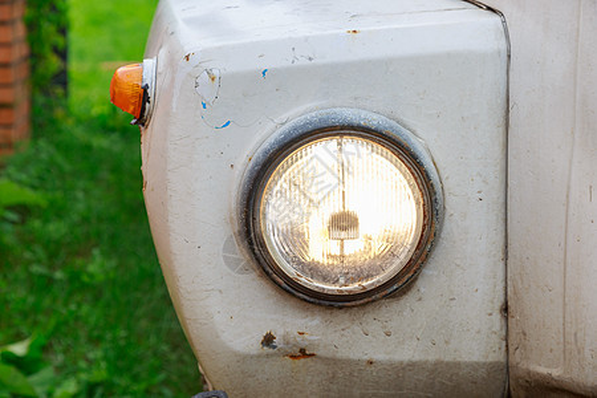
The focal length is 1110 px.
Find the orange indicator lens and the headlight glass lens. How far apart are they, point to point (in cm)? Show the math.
Orange indicator lens: at (128, 89), depth ≈ 122.1 cm
Headlight glass lens: at (341, 214), depth ≈ 111.8 cm
Difference in the image plane ≈ 26.9 cm
Depth difference = 122.1 − 111.8 = 10.3 cm
Distance = √(difference in the image plane² + depth difference²) = √(26.9² + 10.3²) = 28.8 cm
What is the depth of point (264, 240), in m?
1.128
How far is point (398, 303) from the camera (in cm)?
116.2
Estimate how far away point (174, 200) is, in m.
1.153
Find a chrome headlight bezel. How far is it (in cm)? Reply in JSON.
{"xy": [315, 133], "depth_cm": 111.9}
